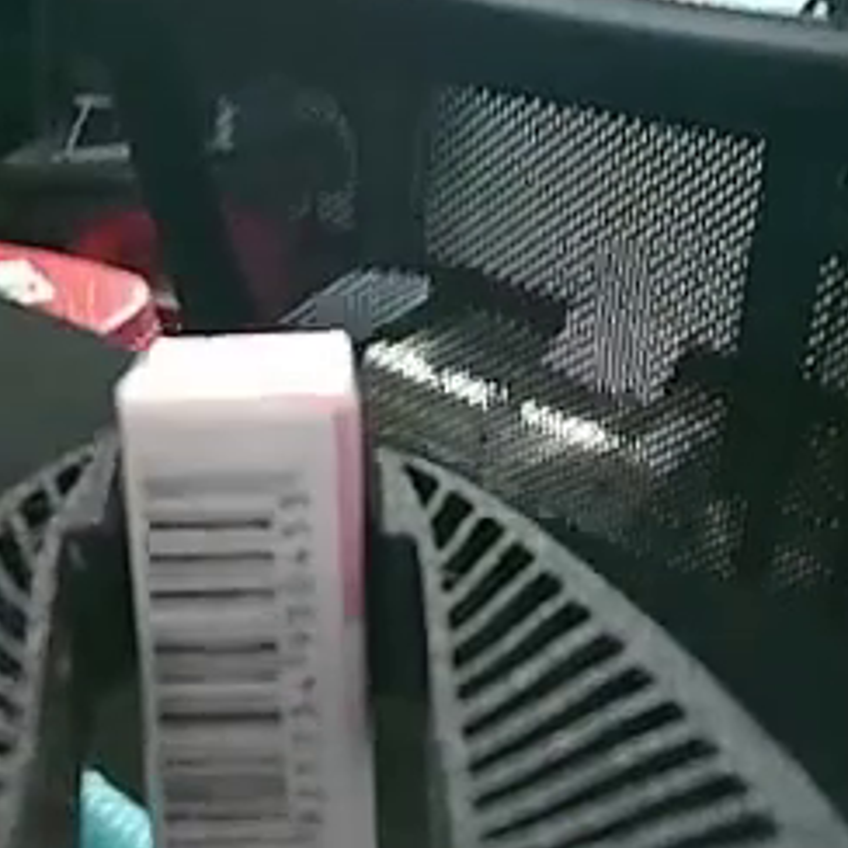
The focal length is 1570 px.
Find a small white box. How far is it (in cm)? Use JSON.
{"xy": [241, 728], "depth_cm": 12.3}
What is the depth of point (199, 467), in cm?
11.7
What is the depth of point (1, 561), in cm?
10.9
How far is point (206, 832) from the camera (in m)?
0.125
